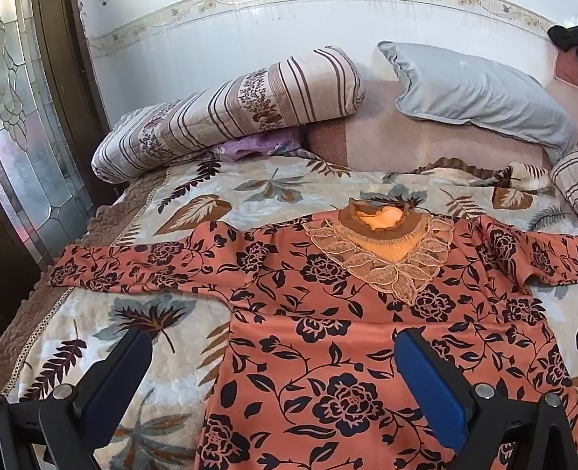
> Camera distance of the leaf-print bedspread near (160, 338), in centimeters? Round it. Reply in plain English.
The leaf-print bedspread near (160, 338) is at a depth of 35 centimeters.
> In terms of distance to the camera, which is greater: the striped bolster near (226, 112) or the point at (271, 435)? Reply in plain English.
Of the striped bolster near (226, 112) and the point at (271, 435), the more distant from the viewpoint is the striped bolster near (226, 112).
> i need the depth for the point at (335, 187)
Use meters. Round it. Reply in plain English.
Relative to the camera, the point at (335, 187) sits at a depth of 0.64 meters.
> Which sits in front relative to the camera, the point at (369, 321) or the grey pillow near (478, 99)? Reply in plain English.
Of the point at (369, 321) and the grey pillow near (478, 99), the one in front from the camera's view is the point at (369, 321).
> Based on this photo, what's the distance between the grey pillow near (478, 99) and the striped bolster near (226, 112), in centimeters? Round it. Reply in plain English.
The actual distance between the grey pillow near (478, 99) and the striped bolster near (226, 112) is close to 59 centimeters.
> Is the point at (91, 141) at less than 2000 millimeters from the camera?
yes
